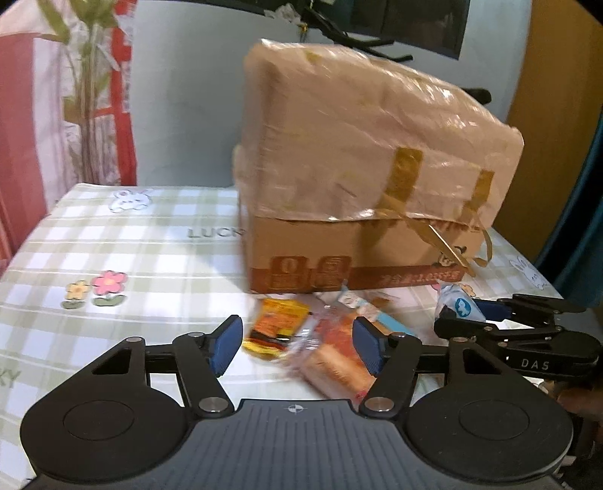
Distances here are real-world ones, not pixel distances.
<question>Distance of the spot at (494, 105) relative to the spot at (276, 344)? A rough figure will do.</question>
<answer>Roughly 143 cm</answer>
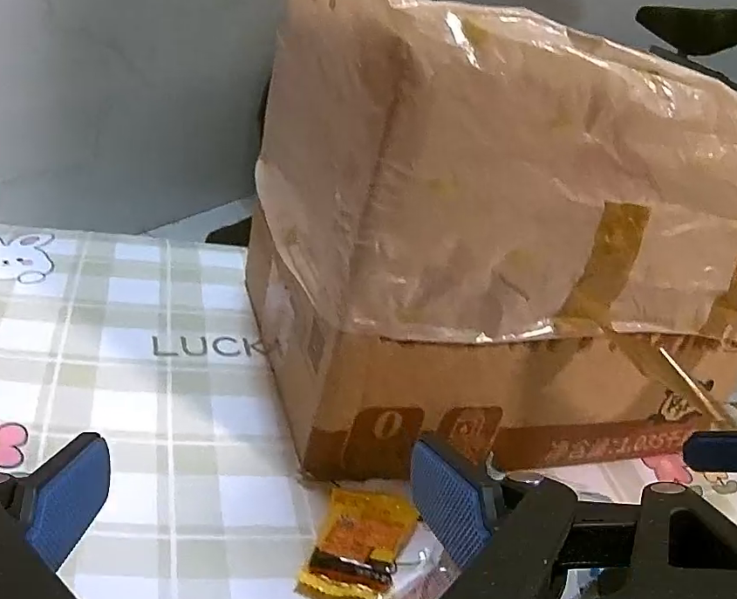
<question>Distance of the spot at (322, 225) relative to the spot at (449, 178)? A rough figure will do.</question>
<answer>Roughly 7 cm</answer>
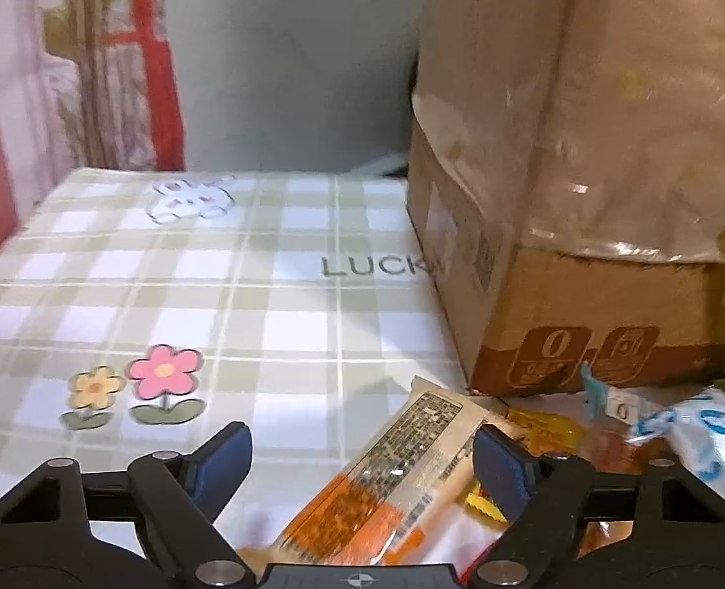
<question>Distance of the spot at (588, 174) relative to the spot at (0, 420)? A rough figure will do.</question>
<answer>Roughly 29 cm</answer>
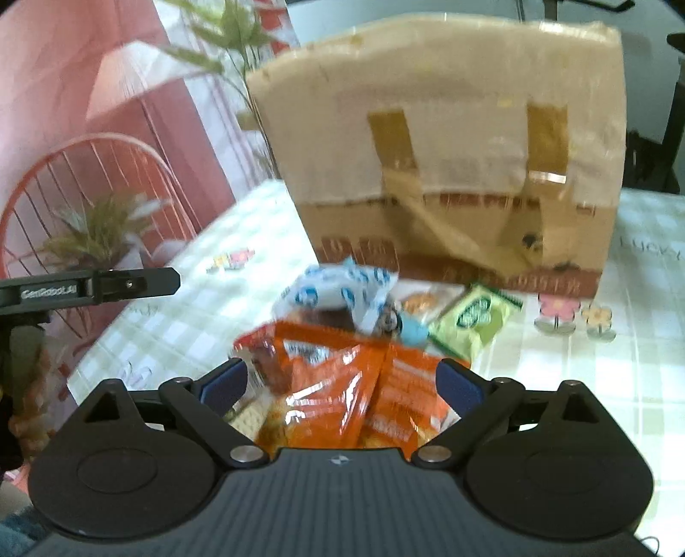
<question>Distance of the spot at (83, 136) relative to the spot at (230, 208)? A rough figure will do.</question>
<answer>Roughly 37 cm</answer>
